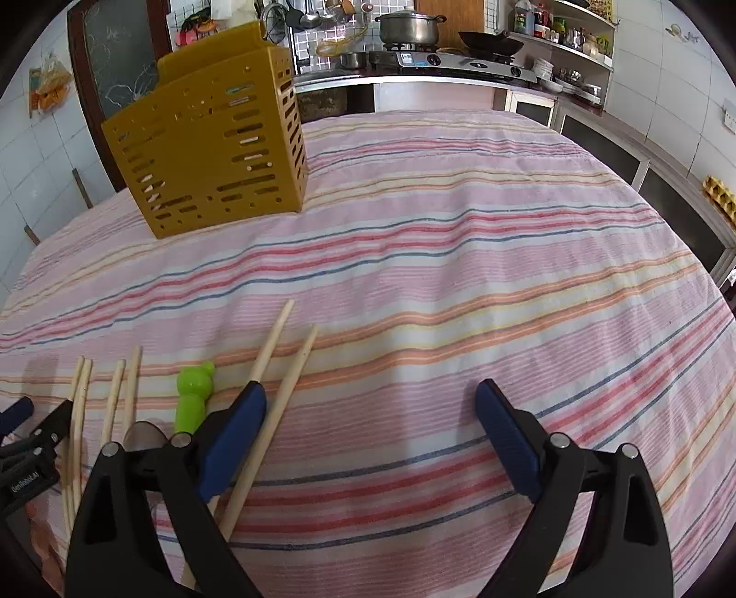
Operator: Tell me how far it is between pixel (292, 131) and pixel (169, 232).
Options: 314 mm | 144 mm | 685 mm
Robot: 144 mm
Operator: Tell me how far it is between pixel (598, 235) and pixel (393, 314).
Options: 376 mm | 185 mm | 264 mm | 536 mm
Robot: 185 mm
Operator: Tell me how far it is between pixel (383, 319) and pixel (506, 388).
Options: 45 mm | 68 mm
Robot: 68 mm
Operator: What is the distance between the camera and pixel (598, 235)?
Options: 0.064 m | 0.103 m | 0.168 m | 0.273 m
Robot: 0.168 m
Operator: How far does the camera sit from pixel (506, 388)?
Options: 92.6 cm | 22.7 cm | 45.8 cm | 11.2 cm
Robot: 11.2 cm
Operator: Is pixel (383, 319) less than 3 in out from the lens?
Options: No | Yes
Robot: No
